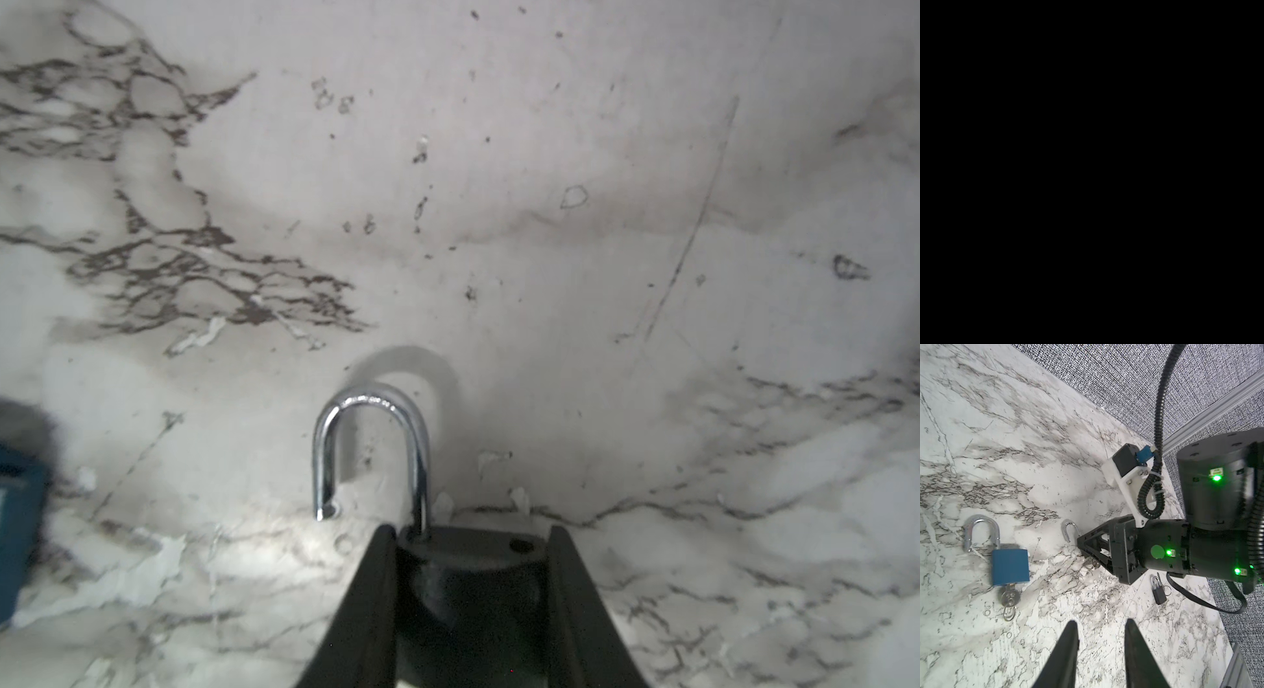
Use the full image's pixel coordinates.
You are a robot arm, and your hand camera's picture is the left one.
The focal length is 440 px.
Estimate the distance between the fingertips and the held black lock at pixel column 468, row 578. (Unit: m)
Roughly 0.012 metres
